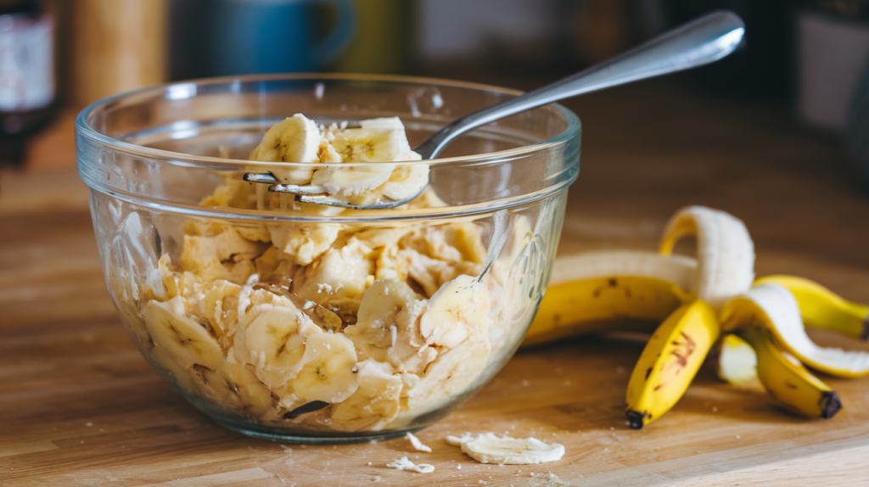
Operator: Could a parallel gripper set to 5 cm close around the mashed banana seen at 327,299?
Robot: No
Operator: Could you tell me how long the silver fork seen at 588,80 is in the real world? Use cm. Just the number.
Robot: 21
Operator: wondering how long the bowl base seen at 318,439 is
Use cm. Just the number.
Robot: 8
Operator: Would the glass bowl seen at 316,265 go between two walls 40 cm apart?
Robot: Yes
Operator: Figure out the length of the banana slice seen at 507,449. Use cm. Just the number.
Robot: 4
